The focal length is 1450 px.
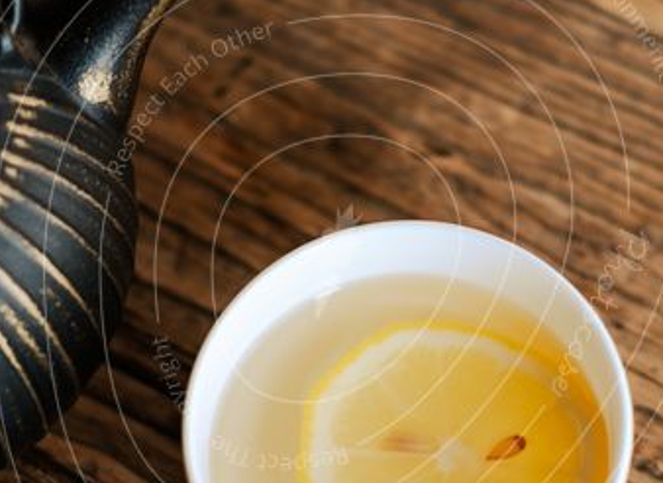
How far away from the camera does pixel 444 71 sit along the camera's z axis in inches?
22.2

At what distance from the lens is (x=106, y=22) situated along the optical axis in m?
0.45

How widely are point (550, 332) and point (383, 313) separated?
55 mm

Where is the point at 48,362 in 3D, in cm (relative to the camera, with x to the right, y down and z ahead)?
(-9, 4, 44)

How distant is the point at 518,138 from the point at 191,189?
12 centimetres

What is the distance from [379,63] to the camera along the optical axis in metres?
0.57

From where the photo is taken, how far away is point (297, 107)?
0.56 m

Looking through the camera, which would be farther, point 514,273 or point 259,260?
point 259,260

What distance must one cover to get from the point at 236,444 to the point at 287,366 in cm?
3

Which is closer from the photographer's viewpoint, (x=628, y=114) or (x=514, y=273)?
(x=514, y=273)

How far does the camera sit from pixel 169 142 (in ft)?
1.80

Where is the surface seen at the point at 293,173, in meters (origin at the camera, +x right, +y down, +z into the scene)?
(-0.01, -0.03, 0.54)

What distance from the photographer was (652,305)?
1.70 ft

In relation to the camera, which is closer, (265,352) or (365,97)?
(265,352)

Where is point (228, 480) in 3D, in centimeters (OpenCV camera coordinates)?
(-3, 7, 43)

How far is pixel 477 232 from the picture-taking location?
1.45ft

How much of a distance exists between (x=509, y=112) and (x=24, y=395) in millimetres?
221

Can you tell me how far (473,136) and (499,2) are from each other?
0.06 meters

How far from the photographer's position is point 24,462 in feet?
1.63

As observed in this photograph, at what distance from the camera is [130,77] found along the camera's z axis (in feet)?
1.55
